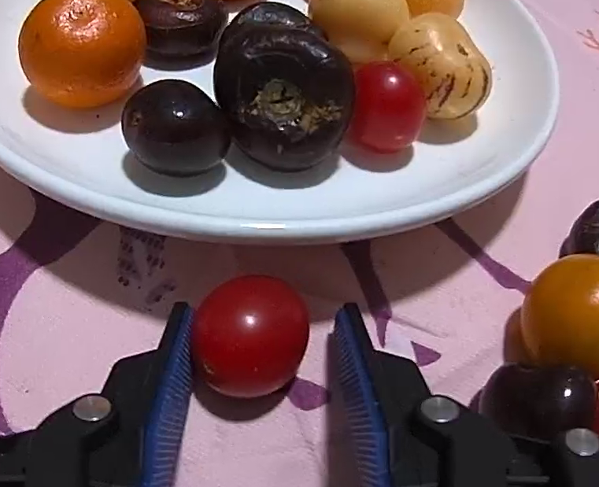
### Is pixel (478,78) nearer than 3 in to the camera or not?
no

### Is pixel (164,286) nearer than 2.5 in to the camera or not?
no

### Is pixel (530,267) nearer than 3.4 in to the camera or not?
no

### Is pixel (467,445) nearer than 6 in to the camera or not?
yes

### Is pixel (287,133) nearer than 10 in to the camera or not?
yes

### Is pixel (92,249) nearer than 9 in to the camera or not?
yes

